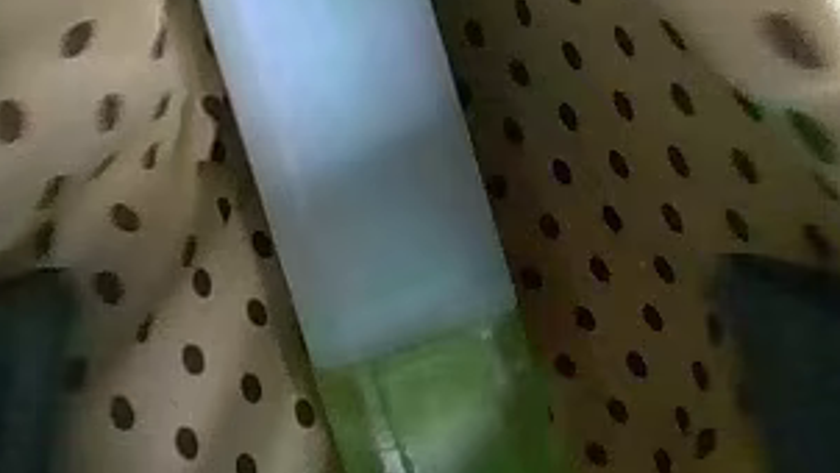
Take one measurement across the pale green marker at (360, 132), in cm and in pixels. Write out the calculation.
Physical size ≈ 2.6 cm
Opposite edges: (252, 165), (460, 103)
Size in pixels = √((460 - 252)² + (165 - 103)²) = 217 px
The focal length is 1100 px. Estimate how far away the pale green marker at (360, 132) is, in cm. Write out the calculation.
Depth = focal length × physical size / size in pixels = 1100 × 2.6 / 217 = 13.2 cm
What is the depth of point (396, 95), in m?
0.13
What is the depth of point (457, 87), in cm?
14.2
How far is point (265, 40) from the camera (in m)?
0.13
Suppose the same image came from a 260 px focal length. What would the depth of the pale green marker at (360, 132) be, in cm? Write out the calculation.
Depth = focal length × physical size / size in pixels = 260 × 2.6 / 217 = 3.1 cm
